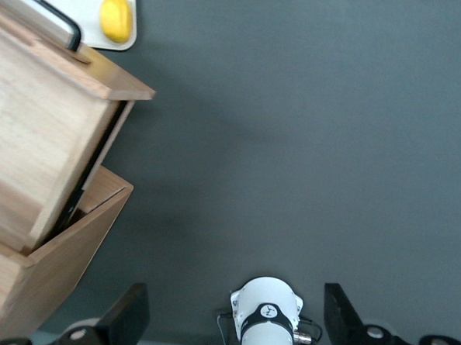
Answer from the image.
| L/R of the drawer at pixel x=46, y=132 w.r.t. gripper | Left |
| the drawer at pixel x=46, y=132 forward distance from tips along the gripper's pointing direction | 21.9 cm |
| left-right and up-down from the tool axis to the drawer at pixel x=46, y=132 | Left by 24.1 cm; up by 9.2 cm |
